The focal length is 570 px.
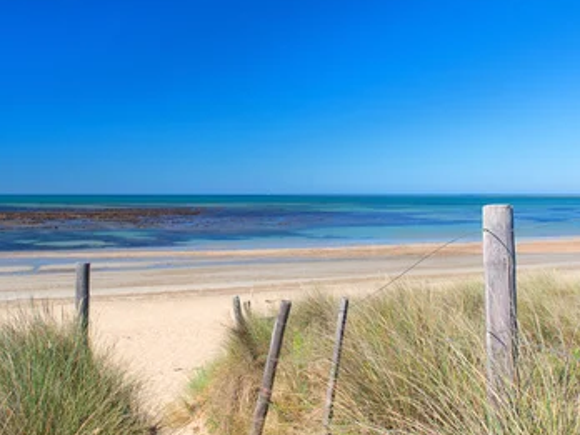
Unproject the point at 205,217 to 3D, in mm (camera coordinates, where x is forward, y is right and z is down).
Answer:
(61056, -8667, 92)

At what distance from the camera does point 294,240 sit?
109ft

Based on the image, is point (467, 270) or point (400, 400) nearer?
point (400, 400)

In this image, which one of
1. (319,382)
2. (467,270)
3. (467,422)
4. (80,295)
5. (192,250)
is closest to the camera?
(467,422)

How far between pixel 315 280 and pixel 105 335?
7066mm

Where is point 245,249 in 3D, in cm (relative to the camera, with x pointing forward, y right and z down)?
(2821, -210, 158)

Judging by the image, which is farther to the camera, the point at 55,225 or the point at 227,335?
the point at 55,225

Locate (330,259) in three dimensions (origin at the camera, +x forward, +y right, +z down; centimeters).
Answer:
(2326, 169, 172)

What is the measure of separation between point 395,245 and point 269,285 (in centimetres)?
1402

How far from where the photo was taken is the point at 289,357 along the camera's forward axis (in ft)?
19.1

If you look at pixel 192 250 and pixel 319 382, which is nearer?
pixel 319 382

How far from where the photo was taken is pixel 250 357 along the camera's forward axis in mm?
6271

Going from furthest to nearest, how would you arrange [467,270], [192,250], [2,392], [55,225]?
1. [55,225]
2. [192,250]
3. [467,270]
4. [2,392]

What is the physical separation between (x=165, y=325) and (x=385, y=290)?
607cm

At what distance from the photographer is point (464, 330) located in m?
4.22

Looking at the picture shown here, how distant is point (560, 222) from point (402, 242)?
836 inches

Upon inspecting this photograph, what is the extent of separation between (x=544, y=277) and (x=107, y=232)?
34498 millimetres

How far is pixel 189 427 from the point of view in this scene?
665 centimetres

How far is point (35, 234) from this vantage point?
37399 mm

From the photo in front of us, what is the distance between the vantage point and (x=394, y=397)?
12.3ft

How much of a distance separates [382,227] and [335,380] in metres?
40.3

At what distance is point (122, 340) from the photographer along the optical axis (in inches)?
421

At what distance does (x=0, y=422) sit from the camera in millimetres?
3410
